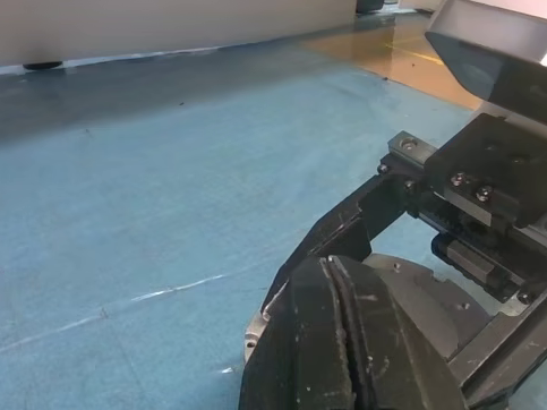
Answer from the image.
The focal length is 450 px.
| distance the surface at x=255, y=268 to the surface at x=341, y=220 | 3.8 inches. |
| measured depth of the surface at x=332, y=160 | 14.2 inches. |
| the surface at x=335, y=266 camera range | 3.6 inches. |
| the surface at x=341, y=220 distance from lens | 6.4 inches. |
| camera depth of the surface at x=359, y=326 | 2.8 inches. |
